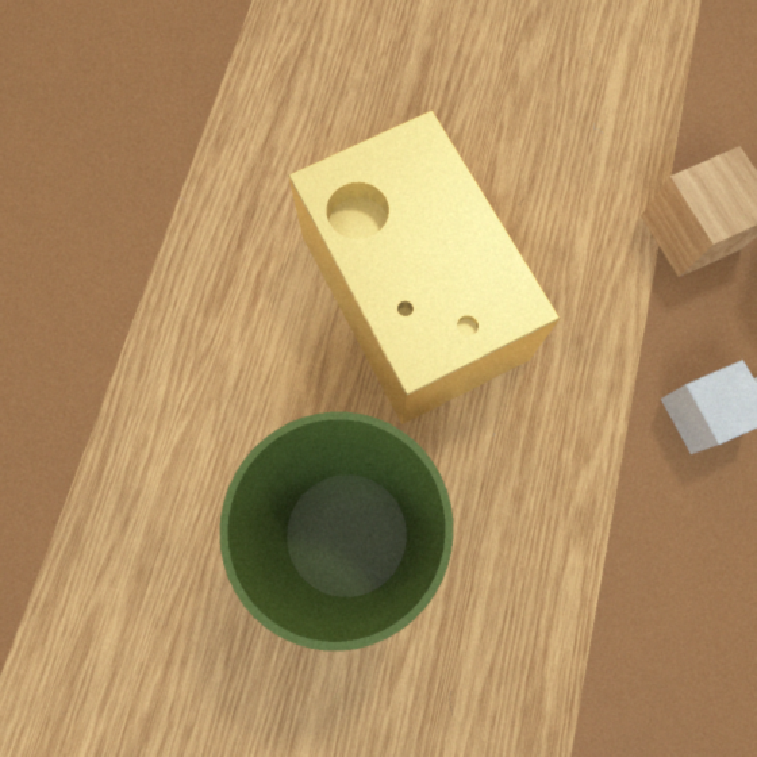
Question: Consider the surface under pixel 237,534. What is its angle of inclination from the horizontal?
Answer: 82°

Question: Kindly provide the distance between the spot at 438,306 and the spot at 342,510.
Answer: 93 mm

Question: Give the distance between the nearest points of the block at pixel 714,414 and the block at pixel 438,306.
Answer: 58 mm

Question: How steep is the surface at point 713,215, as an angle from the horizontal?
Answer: 0°

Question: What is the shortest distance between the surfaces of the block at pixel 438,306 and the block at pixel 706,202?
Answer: 80 mm

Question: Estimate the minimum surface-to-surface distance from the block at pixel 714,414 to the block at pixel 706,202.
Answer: 47 mm

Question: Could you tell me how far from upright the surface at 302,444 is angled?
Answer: 8°

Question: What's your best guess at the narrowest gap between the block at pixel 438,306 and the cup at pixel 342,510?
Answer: 17 mm

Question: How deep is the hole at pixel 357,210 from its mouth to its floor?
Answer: 12 mm

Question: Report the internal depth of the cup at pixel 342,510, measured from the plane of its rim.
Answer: 67 mm

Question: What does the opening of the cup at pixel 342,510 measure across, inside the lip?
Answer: 68 mm

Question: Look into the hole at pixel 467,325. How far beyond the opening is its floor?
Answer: 4 mm

